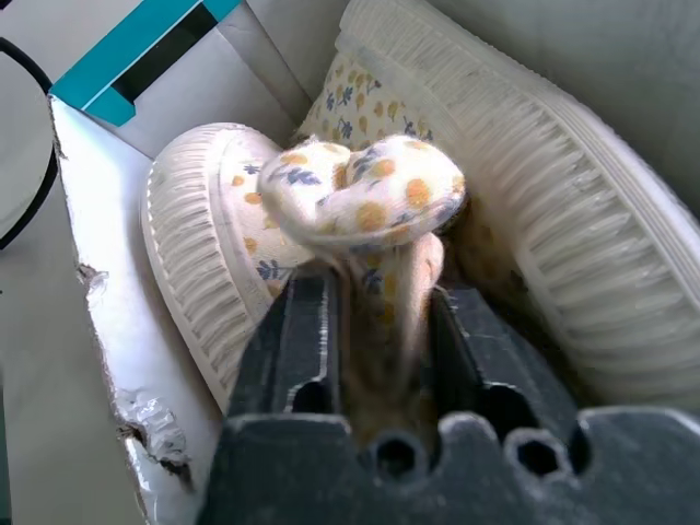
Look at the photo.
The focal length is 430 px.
(1) What is the Euclidean distance between point (142,286) and the shoes at pixel (368,202)?
Solution: 6.7cm
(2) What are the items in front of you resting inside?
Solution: They are inside a white box with worn, torn edges.
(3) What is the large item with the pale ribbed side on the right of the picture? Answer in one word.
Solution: Shoe
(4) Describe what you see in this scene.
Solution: A dark gripper is pinching a piece of soft fabric with a pattern of yellow-orange and blue shapes. Around it are shoes with pale, ribbed soles and similar patterned fabric, sitting in a worn white box. A teal object with a dark opening is at the upper left.
